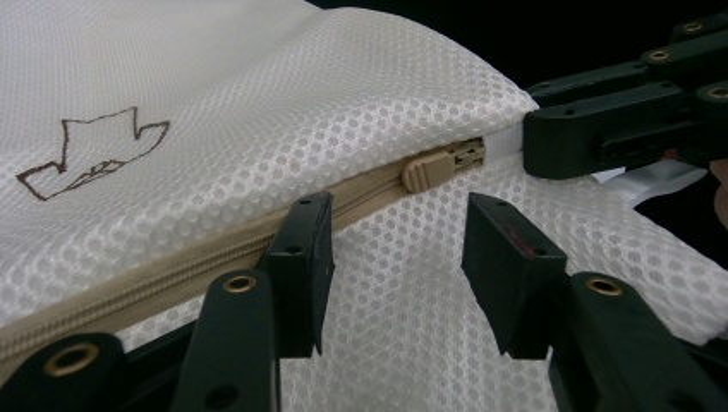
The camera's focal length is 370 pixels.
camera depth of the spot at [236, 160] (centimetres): 12.3
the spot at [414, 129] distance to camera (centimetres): 12.2
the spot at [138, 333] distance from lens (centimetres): 9.6
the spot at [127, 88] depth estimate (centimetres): 21.4
